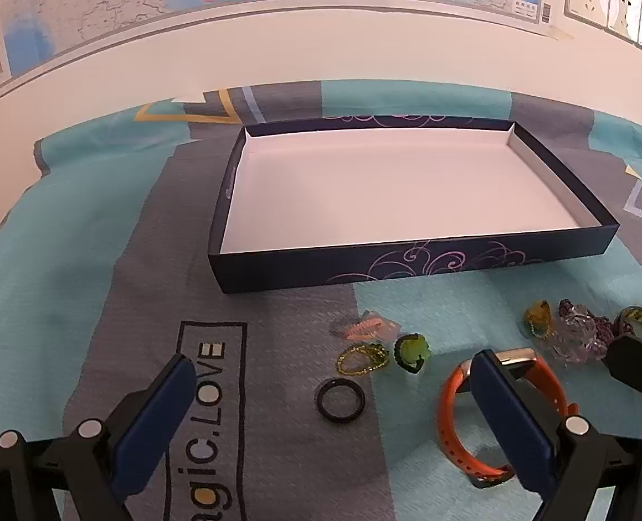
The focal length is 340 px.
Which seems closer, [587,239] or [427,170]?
[587,239]

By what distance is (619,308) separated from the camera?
6.74 inches

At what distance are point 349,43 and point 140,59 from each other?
0.262 m

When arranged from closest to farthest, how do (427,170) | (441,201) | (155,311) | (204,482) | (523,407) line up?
1. (523,407)
2. (204,482)
3. (155,311)
4. (441,201)
5. (427,170)

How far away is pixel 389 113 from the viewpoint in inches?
15.01

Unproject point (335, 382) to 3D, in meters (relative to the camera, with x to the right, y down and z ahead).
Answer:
(0.007, 0.060, 0.159)

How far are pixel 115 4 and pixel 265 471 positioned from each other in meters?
0.492

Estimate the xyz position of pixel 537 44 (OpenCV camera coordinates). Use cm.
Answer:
(29.2, -29.5, 32.2)

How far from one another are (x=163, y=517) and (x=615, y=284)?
32.1 cm

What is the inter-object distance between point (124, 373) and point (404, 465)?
0.502 ft

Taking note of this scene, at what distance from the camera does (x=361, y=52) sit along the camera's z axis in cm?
35.1

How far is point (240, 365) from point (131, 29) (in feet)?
1.361

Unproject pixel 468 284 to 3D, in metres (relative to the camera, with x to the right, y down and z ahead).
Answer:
(0.092, 0.015, 0.199)

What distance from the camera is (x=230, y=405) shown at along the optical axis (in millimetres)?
151

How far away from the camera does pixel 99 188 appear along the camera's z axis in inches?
12.14

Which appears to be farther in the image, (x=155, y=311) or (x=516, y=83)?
(x=516, y=83)

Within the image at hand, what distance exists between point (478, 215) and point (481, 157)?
0.343ft

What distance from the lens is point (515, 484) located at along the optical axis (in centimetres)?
11.2

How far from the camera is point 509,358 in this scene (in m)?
0.138

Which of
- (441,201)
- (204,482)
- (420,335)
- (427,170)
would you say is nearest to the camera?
(204,482)

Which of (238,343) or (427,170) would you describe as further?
(427,170)

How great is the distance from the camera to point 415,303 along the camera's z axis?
191 mm

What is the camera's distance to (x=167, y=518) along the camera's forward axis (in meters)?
0.107
